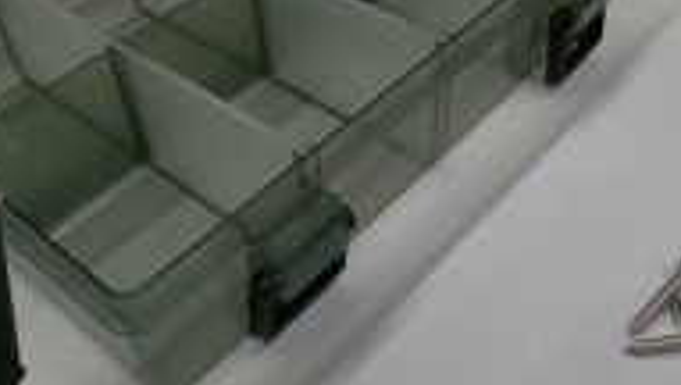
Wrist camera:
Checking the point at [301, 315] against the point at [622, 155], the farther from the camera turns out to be the point at [622, 155].
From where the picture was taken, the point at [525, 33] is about twenty-one centimetres away.
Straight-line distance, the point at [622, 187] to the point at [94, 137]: fourteen centimetres.
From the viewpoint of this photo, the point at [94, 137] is twenty centimetres away.
